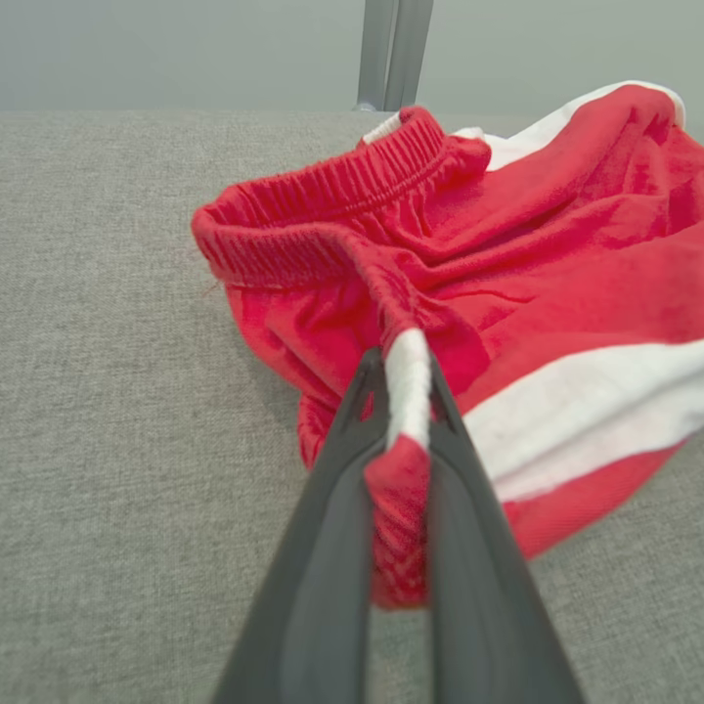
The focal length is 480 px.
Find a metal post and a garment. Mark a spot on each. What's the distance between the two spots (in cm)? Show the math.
Metal post: pixel (401, 52), depth ≈ 55.1 cm
Garment: pixel (589, 244), depth ≈ 18.4 cm
Offset in the image plane ≈ 29.9 cm
Depth offset = 55.1 − 18.4 = 36.7 cm
Straight-line distance = √(offset in the image plane² + depth offset²) = √(29.9² + 36.7²) = 47.3 cm
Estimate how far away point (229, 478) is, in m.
0.128
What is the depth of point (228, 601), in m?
0.110
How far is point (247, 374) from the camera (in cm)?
14.9
